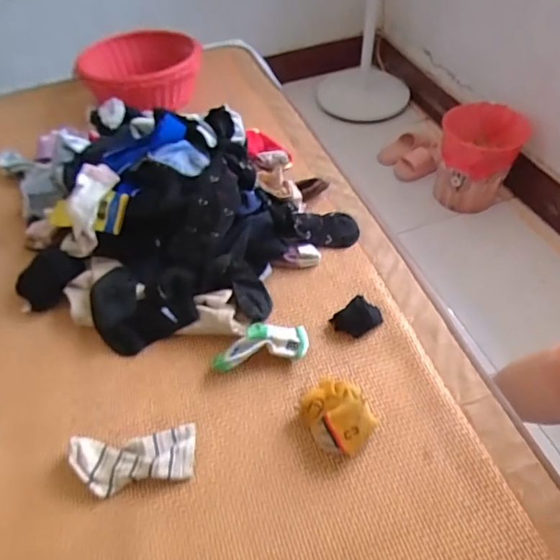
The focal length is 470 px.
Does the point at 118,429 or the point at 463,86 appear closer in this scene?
the point at 118,429

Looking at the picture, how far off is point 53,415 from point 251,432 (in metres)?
0.269

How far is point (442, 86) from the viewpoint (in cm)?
174.9

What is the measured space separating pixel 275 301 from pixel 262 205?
152mm

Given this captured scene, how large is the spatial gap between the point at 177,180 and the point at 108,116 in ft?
1.049

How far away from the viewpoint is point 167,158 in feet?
2.385

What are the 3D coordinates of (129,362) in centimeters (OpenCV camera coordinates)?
(-21.4, 11.7, 66.7)

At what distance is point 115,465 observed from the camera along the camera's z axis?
0.564 meters

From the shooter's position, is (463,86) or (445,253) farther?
(463,86)

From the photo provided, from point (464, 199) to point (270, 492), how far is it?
115.6 cm

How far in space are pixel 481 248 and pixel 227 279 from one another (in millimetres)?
937

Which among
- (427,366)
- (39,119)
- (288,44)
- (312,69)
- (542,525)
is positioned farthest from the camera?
(288,44)

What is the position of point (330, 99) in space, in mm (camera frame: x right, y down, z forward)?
(202, -728, 1892)

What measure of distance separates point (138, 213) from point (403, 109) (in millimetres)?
1412

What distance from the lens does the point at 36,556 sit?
1.739 feet

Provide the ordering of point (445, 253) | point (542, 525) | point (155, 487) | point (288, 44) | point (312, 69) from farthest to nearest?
point (288, 44)
point (312, 69)
point (445, 253)
point (155, 487)
point (542, 525)

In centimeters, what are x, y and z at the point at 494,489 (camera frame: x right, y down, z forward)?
(24.0, 23.5, 52.6)

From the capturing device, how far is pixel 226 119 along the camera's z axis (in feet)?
2.590

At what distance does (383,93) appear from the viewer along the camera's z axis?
72.42 inches

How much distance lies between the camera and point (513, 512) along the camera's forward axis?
20.09 inches

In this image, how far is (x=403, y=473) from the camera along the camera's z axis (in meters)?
0.548

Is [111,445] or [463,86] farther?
[463,86]

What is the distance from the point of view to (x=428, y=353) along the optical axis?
24.95 inches
